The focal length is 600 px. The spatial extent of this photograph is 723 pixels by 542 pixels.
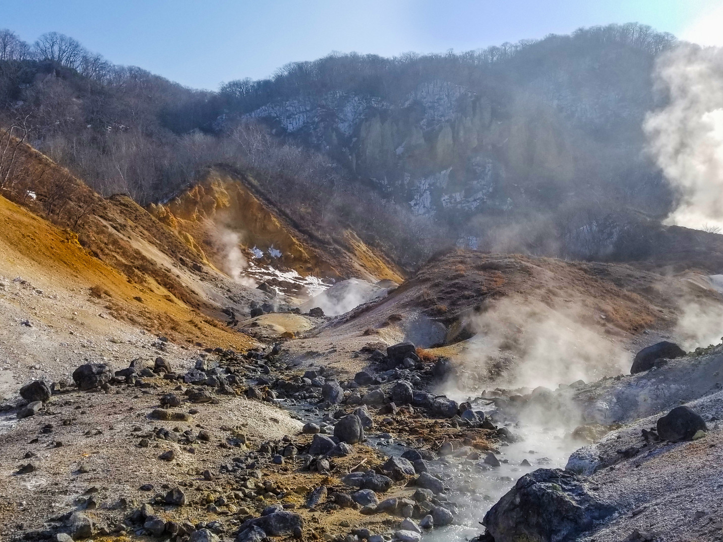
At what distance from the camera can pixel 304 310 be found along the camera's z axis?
51.3m

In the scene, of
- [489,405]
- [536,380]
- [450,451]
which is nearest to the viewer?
[450,451]

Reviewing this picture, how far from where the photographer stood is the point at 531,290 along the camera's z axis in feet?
109

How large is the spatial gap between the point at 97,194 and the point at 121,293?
24230 mm

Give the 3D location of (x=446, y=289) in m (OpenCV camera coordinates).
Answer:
(5.03, 1.09, 35.44)

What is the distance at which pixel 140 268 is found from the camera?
3743 cm

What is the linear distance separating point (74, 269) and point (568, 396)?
67.2 ft

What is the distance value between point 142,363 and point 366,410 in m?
6.96

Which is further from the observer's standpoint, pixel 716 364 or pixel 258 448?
pixel 716 364

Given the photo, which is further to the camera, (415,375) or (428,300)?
(428,300)

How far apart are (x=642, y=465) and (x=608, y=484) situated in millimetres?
828

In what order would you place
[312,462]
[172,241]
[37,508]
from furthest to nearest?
[172,241], [312,462], [37,508]

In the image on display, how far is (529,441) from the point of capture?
1584 cm

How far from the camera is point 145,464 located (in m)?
10.5

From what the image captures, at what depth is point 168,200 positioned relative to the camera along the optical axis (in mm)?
67974

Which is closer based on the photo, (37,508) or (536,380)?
(37,508)

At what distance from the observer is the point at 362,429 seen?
1496cm

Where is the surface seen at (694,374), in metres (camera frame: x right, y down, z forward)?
(9.13, 2.85, 16.56)

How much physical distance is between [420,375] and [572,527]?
49.0 feet

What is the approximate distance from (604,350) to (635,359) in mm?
7250

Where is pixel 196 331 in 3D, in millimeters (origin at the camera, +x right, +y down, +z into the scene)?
(-7618, 2796, 27408)

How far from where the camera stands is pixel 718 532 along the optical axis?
6.60 metres

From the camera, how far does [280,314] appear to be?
42.4 meters
